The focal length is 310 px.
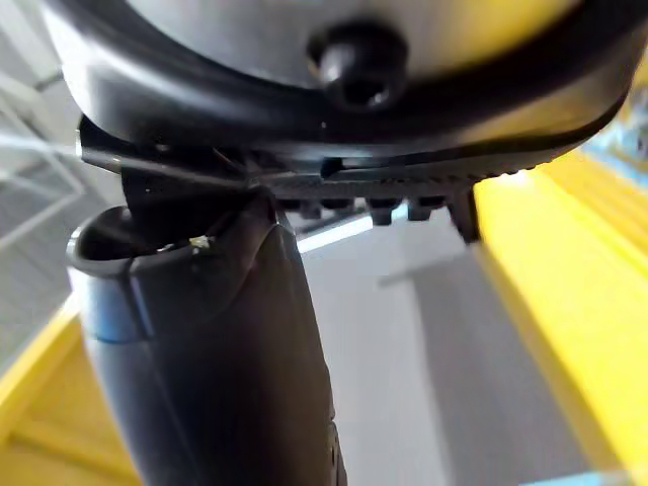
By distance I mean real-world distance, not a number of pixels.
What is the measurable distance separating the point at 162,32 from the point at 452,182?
0.06m

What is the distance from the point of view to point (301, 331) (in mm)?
73

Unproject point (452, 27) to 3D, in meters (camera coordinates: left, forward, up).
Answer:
(-0.017, 0.041, 0.030)

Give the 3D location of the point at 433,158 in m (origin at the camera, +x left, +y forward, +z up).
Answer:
(-0.020, 0.060, 0.018)

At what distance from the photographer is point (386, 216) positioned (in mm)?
90

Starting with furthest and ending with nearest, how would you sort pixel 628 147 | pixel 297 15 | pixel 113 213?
pixel 628 147 > pixel 113 213 > pixel 297 15

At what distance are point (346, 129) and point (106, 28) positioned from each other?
37 millimetres

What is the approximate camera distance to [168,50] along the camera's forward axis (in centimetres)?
4.4

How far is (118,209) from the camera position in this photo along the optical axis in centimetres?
6.4

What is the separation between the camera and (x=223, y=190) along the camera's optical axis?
61 mm

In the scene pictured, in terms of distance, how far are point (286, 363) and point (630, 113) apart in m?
0.27

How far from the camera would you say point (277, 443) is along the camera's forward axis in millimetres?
67

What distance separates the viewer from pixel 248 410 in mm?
61

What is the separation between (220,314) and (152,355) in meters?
0.01

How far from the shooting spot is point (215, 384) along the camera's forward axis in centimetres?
5.6

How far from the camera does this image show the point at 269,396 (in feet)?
0.21

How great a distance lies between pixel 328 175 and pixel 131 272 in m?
0.04

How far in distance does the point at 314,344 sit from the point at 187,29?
0.07m

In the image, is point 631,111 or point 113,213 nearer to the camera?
point 113,213

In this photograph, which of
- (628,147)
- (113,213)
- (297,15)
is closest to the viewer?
(297,15)

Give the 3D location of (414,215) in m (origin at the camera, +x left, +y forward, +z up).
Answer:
(-0.027, 0.098, 0.011)

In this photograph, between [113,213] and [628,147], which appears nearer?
[113,213]
